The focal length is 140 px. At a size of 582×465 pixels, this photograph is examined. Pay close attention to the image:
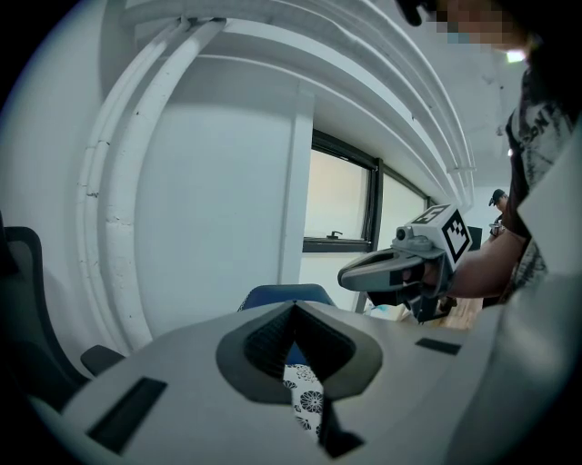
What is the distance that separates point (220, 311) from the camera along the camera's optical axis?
1.818 feet

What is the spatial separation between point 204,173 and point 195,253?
329 millimetres

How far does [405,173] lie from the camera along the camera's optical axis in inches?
50.30

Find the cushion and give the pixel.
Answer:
(305, 401)

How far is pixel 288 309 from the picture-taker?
0.098 meters

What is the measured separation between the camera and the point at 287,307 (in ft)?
0.322

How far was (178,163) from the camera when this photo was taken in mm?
430

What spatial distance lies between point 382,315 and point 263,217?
176.4cm

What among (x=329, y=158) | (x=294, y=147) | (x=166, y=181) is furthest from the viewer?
(x=329, y=158)

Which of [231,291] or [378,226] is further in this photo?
[378,226]

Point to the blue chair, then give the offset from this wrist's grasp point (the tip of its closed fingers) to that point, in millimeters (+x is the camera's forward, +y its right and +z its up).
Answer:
[273,294], offset (332, -68, -158)

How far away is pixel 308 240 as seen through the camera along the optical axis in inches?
38.89

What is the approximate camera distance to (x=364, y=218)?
1250 mm

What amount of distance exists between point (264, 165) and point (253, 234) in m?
0.305

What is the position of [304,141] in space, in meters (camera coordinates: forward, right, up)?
(0.589, 0.064, 0.444)

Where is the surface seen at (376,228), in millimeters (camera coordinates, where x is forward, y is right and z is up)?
(1179, 806, 43)

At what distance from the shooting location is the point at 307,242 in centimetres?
97.8

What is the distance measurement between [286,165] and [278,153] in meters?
0.070

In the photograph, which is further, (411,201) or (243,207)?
(411,201)
